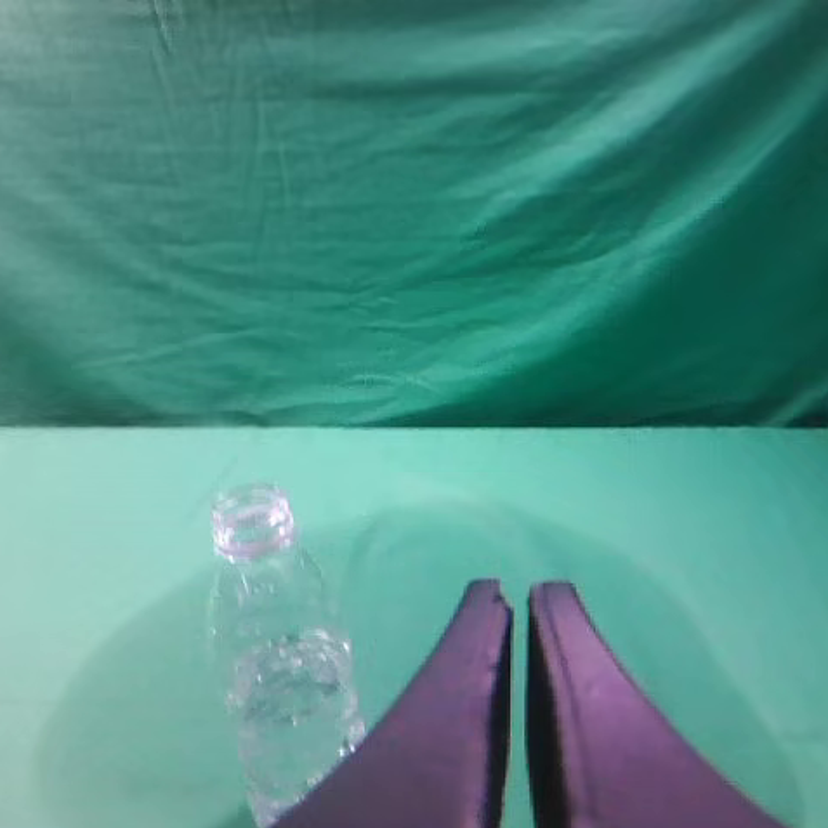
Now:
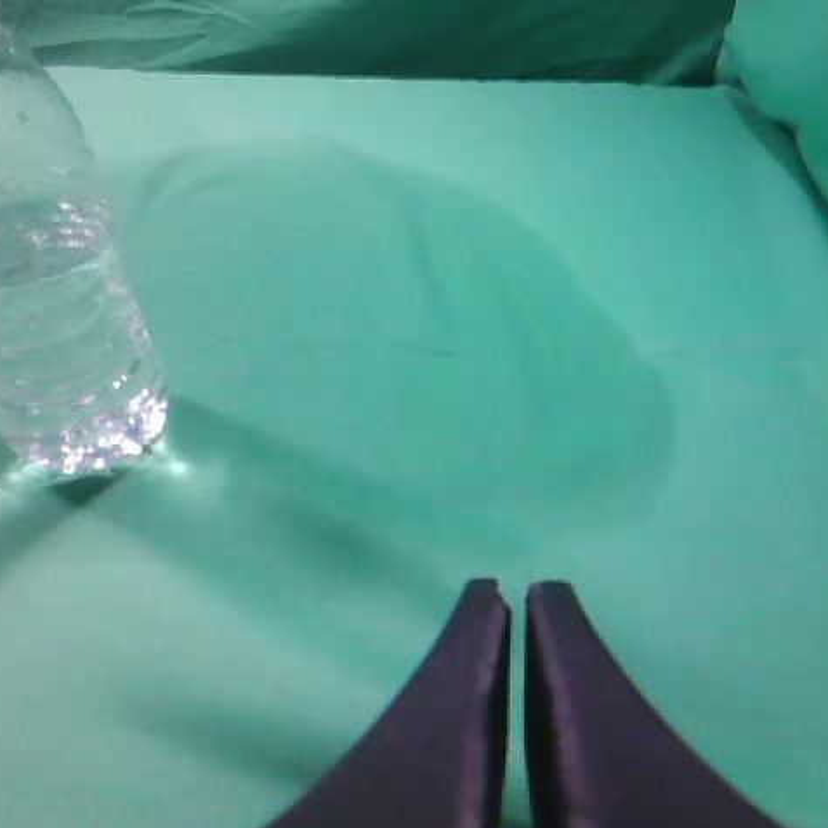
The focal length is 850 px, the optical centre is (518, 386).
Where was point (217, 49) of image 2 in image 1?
[405, 408]
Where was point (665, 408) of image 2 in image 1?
[797, 804]
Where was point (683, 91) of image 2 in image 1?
[801, 432]
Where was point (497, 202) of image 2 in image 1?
[638, 564]
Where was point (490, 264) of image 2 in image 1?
[634, 634]
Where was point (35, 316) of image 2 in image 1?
[291, 735]
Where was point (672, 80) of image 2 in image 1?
[791, 420]
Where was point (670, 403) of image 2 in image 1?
[802, 798]
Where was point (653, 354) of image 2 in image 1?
[784, 740]
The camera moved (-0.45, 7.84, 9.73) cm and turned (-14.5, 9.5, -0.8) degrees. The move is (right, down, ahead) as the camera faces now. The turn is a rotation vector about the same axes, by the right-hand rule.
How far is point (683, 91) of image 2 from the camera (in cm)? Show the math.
In image 1: (801, 432)
Lens distortion: small
Without the rotation = (801, 432) rotated by (14.5, -9.5, 0.8) degrees = (655, 220)
Shift in y = 220 − 91 = 129 px
Pixels from centre = 220 − 386 = -166 px
Depth = (focal length × move down − pixels from centre × move ahead) / shift = (850 × 7.84 − (-166) × 9.73) / 129 = (6664 − (-1615.18)) / 129 = 8279.18 / 129 = 64.2 cm
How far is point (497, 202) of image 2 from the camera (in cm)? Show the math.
In image 1: (638, 564)
Lens distortion: small
Without the rotation = (638, 564) rotated by (14.5, -9.5, 0.8) degrees = (494, 346)
Shift in y = 346 − 202 = 144 px
Pixels from centre = 346 − 386 = -40 px
Depth = (focal length × move down − pixels from centre × move ahead) / shift = (850 × 7.84 − (-40) × 9.73) / 144 = (6664 − (-389.2)) / 144 = 7053.2 / 144 = 49.0 cm
